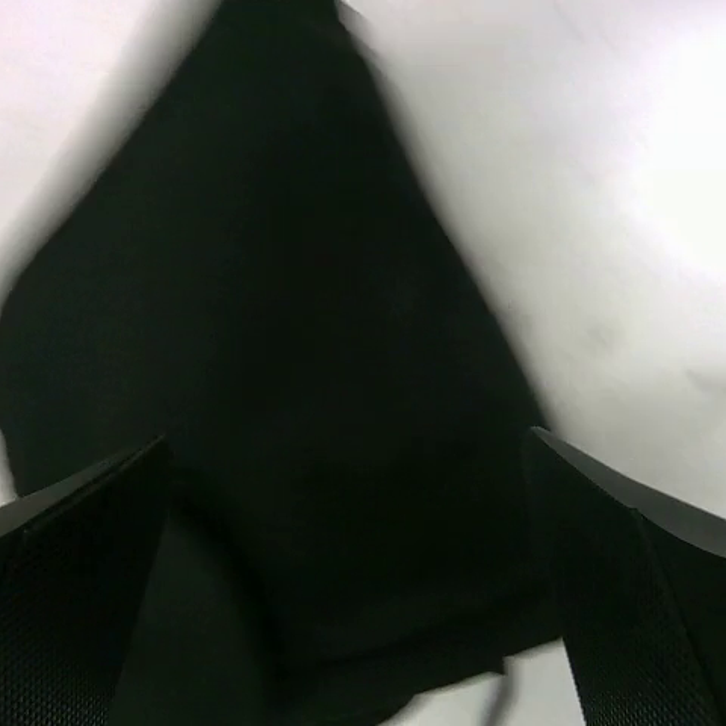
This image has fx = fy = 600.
the dark cloth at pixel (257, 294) lateral side relative to the gripper	left
the dark cloth offset from the gripper tips along pointing direction (centimeters)	12.0
